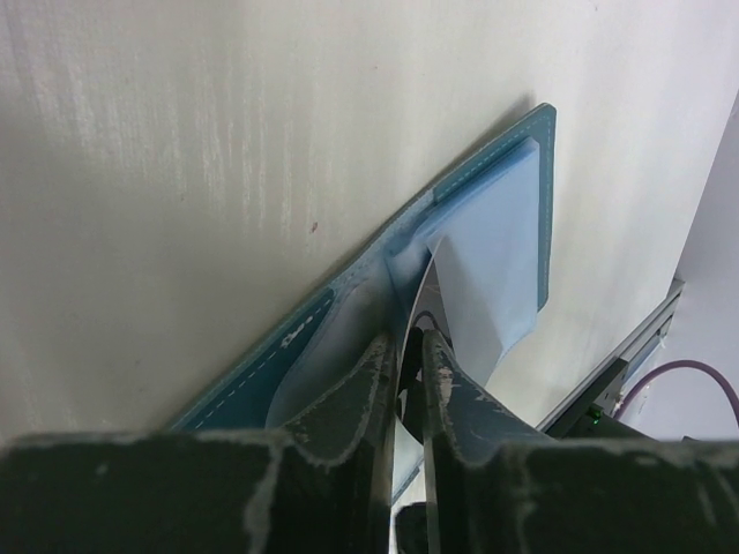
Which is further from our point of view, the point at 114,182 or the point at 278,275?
the point at 278,275

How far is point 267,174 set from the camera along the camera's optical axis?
10.4cm

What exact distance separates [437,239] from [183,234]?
0.07 meters

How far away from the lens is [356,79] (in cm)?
11.2

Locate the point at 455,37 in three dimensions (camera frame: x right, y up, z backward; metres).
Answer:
(0.023, 0.063, -0.130)

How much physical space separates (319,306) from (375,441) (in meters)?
0.06

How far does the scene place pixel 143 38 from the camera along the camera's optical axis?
3.15 inches

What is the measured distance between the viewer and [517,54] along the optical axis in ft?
0.50

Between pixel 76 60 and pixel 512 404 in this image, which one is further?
pixel 512 404

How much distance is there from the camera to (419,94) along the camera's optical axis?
127 millimetres

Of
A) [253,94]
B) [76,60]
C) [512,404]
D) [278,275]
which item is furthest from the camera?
[512,404]

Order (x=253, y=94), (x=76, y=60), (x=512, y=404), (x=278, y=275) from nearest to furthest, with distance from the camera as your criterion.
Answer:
(x=76, y=60)
(x=253, y=94)
(x=278, y=275)
(x=512, y=404)

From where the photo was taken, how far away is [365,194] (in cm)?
12.6

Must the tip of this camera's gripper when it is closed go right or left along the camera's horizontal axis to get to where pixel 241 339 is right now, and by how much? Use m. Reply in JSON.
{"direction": "left", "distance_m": 0.040}

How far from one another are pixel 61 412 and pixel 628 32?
0.785 ft

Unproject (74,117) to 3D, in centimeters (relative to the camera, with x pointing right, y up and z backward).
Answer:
(-4.3, 2.4, -7.7)

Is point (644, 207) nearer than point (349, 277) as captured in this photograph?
No

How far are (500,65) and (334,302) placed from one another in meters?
0.09

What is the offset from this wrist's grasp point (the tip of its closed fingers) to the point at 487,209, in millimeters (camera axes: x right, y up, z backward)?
(26, 40, -7)

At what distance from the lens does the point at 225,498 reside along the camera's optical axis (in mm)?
32

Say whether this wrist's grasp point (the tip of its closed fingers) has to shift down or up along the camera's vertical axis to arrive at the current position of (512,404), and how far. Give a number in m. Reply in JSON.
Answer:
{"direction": "down", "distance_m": 0.050}

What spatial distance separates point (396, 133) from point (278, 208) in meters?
0.04

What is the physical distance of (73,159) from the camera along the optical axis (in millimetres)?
79

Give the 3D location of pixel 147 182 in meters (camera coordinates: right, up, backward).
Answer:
(-0.037, 0.016, -0.088)

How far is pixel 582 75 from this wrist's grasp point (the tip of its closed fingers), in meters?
0.13

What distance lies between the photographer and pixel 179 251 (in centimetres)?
9.7

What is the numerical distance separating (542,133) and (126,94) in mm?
128
